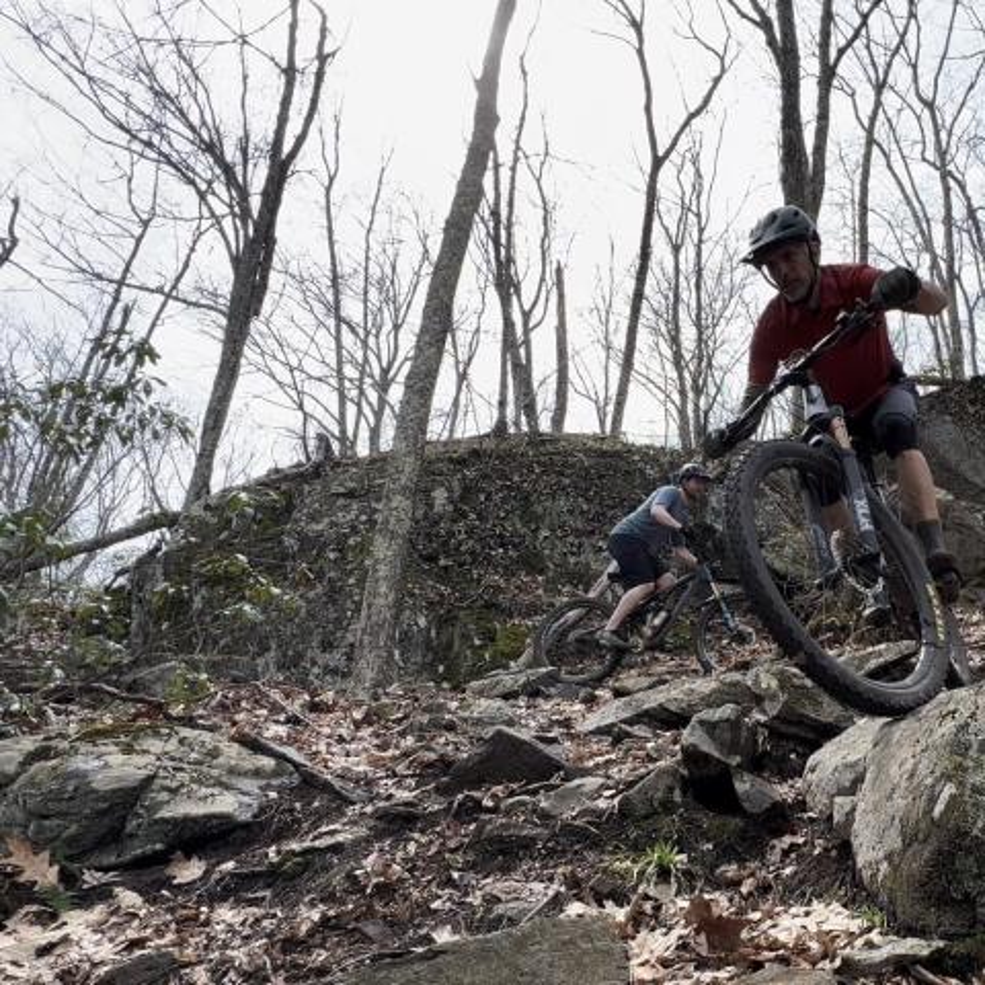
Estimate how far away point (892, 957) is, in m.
2.359
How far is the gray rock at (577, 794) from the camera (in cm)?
398.2
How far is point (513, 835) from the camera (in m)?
3.747
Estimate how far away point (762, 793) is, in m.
3.507
